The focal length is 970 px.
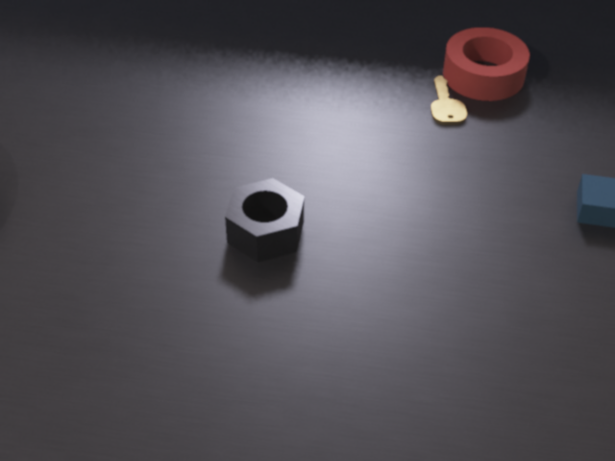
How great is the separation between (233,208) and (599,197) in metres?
0.20

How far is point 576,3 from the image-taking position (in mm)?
690

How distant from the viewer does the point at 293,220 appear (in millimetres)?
508

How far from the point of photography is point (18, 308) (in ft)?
1.61

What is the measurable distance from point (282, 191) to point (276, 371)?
0.10 metres

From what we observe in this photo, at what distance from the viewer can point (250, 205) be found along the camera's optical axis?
527 millimetres

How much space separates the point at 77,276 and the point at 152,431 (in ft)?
0.35

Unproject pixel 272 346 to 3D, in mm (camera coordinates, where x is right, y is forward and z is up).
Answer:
(-17, 476, -57)

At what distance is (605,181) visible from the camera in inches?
21.26

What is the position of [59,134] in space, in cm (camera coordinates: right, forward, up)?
(-14.9, 58.4, 5.8)

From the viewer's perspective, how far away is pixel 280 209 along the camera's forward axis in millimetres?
530

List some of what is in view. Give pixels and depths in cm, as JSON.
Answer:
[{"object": "key", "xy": [447, 106], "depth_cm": 60.3}, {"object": "nut", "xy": [259, 206], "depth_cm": 53.1}]

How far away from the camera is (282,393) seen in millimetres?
457

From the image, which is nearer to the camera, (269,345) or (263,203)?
(269,345)

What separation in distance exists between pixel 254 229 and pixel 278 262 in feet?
0.08

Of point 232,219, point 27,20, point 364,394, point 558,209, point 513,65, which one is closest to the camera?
point 364,394

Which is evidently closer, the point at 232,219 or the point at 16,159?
the point at 232,219

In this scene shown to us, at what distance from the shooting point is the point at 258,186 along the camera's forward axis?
20.68 inches
